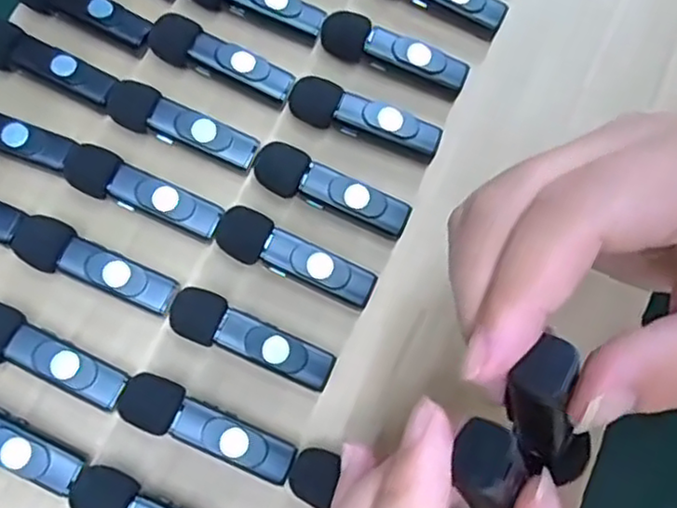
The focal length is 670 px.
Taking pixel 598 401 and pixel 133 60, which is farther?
pixel 133 60

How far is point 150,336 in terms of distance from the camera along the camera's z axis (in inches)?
10.12

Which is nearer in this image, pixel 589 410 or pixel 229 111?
pixel 589 410

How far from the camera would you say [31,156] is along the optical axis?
25.8 cm

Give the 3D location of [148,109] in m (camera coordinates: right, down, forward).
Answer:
(-0.078, -0.059, 0.266)

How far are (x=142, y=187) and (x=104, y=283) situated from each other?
40mm

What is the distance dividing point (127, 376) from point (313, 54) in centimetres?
15.7

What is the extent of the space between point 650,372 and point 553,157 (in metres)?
0.056

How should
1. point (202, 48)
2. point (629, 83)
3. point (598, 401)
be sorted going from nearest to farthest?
point (598, 401), point (202, 48), point (629, 83)

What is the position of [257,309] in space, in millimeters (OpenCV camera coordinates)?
(-32, 22, 265)

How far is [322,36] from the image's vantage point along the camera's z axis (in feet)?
0.938

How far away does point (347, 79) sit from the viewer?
296 millimetres

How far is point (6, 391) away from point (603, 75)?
288 mm

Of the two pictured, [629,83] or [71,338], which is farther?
[629,83]

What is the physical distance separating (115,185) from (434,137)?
130 mm

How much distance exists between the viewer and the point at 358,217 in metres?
0.266

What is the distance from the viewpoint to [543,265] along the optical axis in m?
0.149

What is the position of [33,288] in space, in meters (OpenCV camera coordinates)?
(-0.120, 0.014, 0.257)

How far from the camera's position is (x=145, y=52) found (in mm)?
280

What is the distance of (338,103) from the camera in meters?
0.276

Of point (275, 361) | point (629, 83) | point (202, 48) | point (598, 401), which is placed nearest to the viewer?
point (598, 401)

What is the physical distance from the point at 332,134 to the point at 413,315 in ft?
0.270

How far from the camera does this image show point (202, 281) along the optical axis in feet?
0.865
